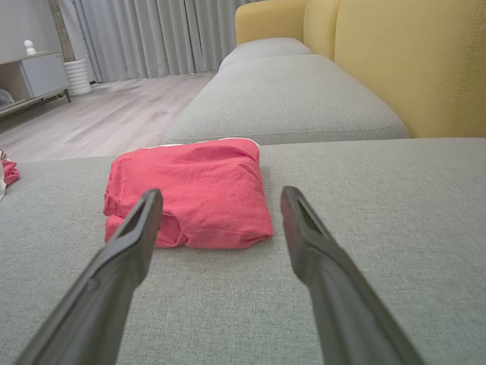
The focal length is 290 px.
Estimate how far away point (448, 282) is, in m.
0.203
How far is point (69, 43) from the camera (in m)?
3.139
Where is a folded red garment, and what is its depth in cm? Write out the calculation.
Position in the image: (193, 192)
Opposite edges: (104, 201), (264, 191)
Apparent span = sqrt((264 - 104)**2 + (201 - 191)**2) = 160 px
Physical span ~ 15.1 cm
Depth = focal length * physical span / apparent span = 290 * 15.1 / 160 = 27.4 cm
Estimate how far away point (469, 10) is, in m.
0.465
